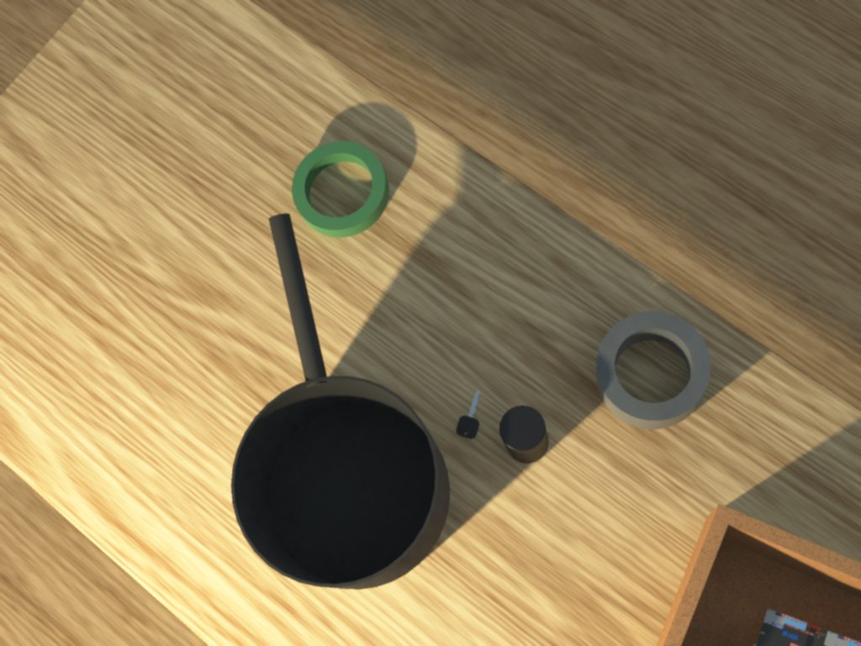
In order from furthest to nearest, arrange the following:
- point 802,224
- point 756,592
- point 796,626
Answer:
point 802,224, point 756,592, point 796,626

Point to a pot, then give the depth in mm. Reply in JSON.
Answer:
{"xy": [335, 468], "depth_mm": 1202}

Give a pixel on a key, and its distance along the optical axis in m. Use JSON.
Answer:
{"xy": [469, 420], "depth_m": 1.197}

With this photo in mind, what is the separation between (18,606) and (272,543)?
3.611ft

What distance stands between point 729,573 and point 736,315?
959mm

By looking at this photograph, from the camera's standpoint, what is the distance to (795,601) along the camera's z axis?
3.629 ft

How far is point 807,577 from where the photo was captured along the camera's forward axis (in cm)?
111.1

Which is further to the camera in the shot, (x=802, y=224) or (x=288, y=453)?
(x=802, y=224)

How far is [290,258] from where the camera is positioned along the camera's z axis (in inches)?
44.42

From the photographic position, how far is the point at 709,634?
1109 millimetres

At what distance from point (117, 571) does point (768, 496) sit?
1.298m

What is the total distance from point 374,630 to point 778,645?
0.390 metres

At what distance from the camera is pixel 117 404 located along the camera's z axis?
4.130ft

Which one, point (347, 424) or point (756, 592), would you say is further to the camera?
point (347, 424)

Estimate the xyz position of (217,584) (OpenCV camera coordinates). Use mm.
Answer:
(-221, 270, 1191)

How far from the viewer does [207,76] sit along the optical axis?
135.2 centimetres

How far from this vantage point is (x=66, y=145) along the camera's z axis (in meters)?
1.353

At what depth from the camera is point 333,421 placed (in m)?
1.216

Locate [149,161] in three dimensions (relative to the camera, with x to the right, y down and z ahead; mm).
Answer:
(-326, -187, 1333)
